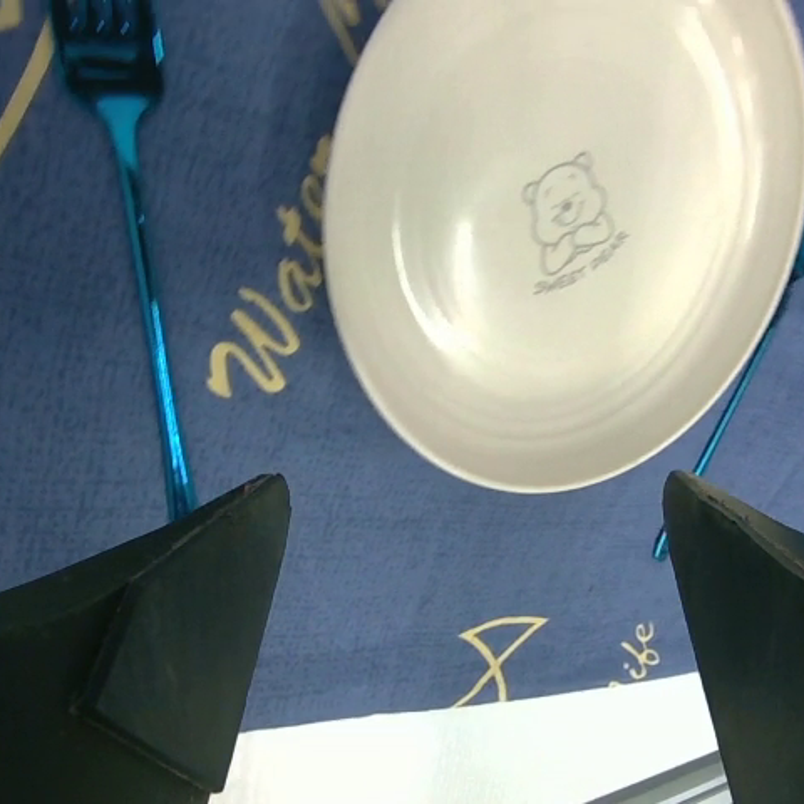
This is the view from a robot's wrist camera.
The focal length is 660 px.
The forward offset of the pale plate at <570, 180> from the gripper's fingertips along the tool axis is 12.9 centimeters.
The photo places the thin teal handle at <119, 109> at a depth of 16.5 centimeters.
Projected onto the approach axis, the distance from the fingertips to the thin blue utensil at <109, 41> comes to 8.9 centimeters.
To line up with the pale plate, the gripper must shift right.
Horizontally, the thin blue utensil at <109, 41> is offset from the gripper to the left.
